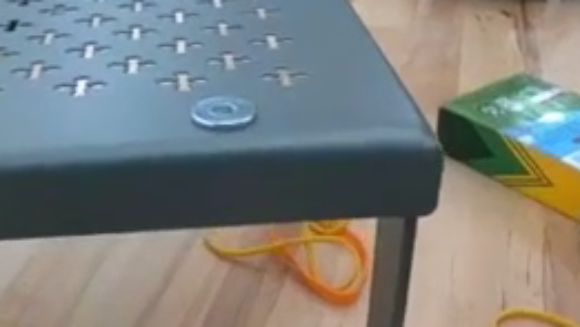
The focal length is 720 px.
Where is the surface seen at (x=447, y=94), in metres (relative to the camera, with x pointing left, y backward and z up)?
(-0.102, -0.490, 0.043)

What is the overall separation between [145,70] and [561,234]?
282mm

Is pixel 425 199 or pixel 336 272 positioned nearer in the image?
pixel 425 199

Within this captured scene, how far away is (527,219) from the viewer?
1.186 ft

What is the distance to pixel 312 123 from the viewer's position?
0.102 m

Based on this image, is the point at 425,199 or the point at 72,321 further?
the point at 72,321

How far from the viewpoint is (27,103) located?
0.350 ft

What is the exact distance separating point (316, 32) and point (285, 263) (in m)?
0.205

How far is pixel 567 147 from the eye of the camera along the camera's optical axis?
1.213 feet

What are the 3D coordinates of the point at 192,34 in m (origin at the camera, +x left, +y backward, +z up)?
(0.018, -0.132, 0.023)

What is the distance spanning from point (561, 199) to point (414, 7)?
31.3 centimetres

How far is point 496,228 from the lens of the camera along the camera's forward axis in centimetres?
35.5

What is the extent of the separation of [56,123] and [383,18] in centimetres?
53.8

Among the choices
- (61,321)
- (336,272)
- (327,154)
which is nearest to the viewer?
(327,154)

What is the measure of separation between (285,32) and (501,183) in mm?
283

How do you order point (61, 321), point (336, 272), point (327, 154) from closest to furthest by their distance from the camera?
point (327, 154)
point (61, 321)
point (336, 272)

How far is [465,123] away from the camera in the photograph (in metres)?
0.400

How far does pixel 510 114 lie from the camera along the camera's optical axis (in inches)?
15.83

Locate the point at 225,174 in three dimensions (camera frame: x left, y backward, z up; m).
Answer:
(0.009, -0.097, -0.002)

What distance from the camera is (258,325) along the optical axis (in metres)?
0.289

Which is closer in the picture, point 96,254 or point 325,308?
point 325,308

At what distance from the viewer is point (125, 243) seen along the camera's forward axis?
337mm

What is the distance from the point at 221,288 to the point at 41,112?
21.5 cm
